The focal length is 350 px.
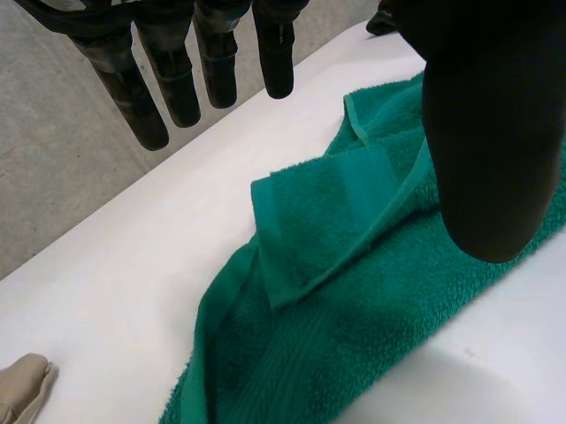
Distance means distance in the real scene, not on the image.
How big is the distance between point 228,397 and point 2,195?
53.0 cm

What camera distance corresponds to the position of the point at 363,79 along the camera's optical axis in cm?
49.6

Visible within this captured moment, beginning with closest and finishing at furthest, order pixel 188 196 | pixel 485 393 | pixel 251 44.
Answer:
pixel 485 393 → pixel 188 196 → pixel 251 44

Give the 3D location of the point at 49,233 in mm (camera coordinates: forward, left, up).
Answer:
(556, 379, -30)

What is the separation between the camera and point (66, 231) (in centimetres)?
56.9

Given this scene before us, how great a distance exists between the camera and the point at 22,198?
0.53m

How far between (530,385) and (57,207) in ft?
2.08

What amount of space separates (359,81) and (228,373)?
44.1cm

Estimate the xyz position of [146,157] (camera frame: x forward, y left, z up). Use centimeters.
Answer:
(63.7, 25.3, 10.6)

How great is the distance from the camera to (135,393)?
0.697ft

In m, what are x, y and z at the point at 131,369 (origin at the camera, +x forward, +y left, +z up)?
(0.231, 0.102, -0.104)

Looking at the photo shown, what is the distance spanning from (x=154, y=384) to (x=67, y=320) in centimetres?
16.7

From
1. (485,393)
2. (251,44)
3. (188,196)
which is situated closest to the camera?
(485,393)

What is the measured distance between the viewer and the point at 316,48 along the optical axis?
838 millimetres

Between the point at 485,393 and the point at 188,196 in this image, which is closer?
the point at 485,393

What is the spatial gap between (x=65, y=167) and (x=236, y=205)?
0.37 m

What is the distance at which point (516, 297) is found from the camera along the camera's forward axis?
164 millimetres

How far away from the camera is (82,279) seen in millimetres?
383

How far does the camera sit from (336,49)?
0.74 m

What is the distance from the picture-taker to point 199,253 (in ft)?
1.02

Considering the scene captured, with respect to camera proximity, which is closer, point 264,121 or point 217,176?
point 217,176

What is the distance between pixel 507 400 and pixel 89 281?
37.8 centimetres
